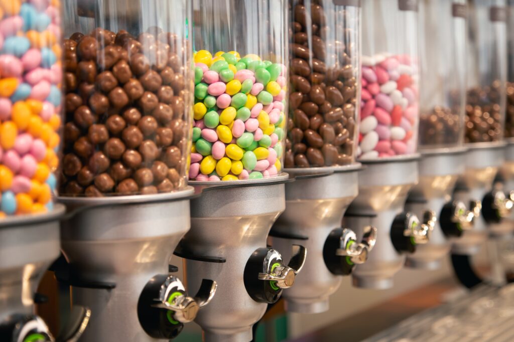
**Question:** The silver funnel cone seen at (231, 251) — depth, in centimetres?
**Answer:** 121.6cm

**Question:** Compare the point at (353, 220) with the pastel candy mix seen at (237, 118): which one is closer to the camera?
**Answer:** the pastel candy mix seen at (237, 118)

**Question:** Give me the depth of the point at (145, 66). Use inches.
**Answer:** 42.6in

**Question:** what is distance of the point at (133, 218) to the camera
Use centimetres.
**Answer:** 106.4cm

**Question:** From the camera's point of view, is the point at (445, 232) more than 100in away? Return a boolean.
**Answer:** false

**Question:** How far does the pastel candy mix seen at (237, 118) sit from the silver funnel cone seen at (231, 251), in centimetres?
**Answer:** 16.4cm

